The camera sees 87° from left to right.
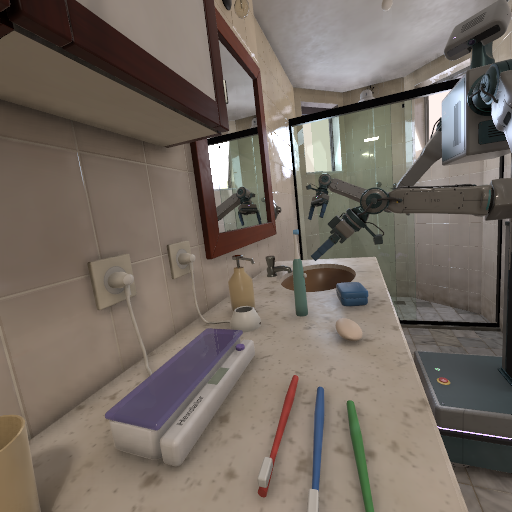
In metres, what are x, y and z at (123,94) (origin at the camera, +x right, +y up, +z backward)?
(-0.182, 0.221, -0.366)

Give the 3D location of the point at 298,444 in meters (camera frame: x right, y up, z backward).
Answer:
(0.048, -0.211, -0.299)

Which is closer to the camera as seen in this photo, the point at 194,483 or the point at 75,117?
the point at 194,483

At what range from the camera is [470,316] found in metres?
2.278

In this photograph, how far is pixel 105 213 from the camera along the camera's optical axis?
478 millimetres

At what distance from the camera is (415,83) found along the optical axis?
247.2cm

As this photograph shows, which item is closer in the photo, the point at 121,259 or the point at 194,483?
the point at 194,483

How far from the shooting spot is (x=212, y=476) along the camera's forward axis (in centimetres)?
27.3

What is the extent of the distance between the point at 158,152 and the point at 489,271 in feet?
8.444

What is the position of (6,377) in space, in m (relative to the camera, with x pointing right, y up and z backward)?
(-0.313, -0.152, -0.335)

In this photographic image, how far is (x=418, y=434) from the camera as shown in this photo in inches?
11.58

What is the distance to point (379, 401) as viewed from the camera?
349 mm

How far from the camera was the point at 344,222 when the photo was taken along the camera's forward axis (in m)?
0.723

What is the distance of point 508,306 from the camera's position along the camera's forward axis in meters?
1.090

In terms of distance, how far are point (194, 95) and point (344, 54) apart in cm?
220.7

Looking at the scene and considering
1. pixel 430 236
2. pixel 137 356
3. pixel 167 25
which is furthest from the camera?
pixel 430 236

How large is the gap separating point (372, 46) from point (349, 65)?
25.5 centimetres

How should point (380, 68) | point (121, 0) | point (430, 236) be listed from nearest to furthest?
point (121, 0) → point (380, 68) → point (430, 236)

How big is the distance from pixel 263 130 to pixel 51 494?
134.6cm

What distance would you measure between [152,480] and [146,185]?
50.4cm

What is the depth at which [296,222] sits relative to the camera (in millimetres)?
2351

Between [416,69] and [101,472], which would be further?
[416,69]

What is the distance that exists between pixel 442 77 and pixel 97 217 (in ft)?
10.186
